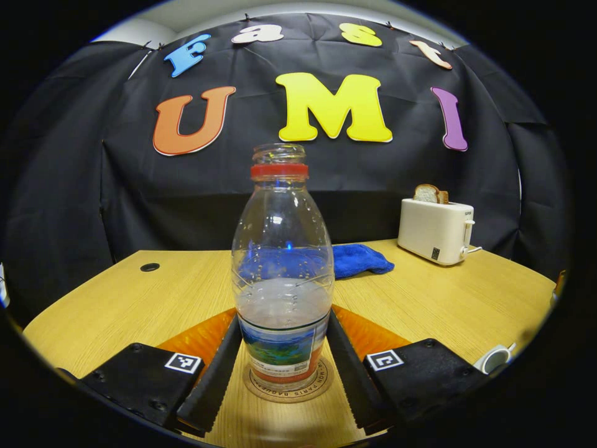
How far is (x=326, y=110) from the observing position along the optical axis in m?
0.50

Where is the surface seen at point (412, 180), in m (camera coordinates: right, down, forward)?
(0.374, -0.163, 0.559)

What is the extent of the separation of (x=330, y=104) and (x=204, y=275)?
2.052ft

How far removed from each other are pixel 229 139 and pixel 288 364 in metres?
0.60

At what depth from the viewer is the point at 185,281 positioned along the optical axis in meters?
0.34

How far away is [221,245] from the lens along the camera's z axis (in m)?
0.57

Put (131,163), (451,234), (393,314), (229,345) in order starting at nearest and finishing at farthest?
(229,345) < (393,314) < (451,234) < (131,163)

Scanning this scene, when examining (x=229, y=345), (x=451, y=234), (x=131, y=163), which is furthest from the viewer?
(x=131, y=163)

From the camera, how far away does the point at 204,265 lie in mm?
436

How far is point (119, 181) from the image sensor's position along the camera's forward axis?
48.9 cm

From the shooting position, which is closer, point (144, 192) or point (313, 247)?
point (313, 247)

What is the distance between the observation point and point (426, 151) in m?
0.54

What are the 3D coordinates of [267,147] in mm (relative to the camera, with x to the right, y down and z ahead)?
(-15, -45, 95)

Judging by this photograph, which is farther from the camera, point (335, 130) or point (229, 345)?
point (335, 130)

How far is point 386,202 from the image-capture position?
0.57 m

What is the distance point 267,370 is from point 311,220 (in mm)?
123

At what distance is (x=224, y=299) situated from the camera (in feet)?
0.95

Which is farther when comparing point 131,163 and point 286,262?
point 131,163

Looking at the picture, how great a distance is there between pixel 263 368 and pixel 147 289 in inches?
12.89

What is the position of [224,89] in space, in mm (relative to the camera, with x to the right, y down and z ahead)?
(-236, -515, 483)

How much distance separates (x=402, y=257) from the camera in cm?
44.4

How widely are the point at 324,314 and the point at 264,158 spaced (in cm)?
10.3

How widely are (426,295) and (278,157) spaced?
335mm
